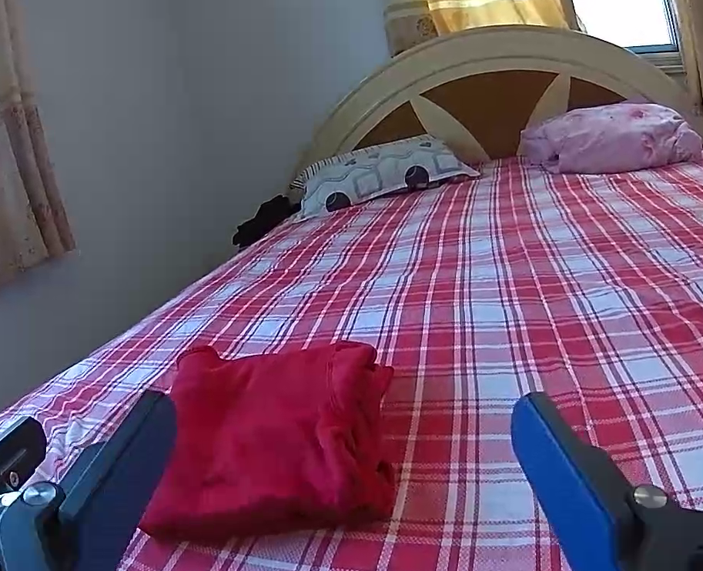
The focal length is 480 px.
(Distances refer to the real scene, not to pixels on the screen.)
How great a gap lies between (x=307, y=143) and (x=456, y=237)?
112.5 cm

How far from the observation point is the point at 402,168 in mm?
1309

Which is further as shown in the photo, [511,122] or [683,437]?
[511,122]

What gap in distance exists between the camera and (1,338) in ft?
3.456

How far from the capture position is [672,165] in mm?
1038

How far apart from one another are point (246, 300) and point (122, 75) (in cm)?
130.2

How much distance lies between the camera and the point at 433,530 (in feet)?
0.875

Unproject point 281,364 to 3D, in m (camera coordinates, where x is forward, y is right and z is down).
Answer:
(0.434, -0.065, 0.074)

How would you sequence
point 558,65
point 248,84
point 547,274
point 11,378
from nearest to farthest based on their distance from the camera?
point 547,274 < point 11,378 < point 558,65 < point 248,84

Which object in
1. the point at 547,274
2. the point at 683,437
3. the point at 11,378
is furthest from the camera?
the point at 11,378

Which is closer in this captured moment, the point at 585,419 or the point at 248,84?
the point at 585,419

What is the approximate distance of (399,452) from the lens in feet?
1.140

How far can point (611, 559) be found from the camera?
0.213 feet

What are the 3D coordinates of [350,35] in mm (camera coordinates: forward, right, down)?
(1586, 0, -931)

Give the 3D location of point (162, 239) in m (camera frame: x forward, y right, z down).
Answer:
(1.701, -0.723, -0.171)

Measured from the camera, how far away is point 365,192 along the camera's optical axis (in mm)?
1299

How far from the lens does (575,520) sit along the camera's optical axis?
0.081m

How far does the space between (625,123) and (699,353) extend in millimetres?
1013

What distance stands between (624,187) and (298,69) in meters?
1.290

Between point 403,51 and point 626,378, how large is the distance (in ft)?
4.879

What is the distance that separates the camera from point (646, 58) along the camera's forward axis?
130.9 centimetres

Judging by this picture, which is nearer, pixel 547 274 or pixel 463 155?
pixel 547 274

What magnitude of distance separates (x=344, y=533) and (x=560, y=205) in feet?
2.679
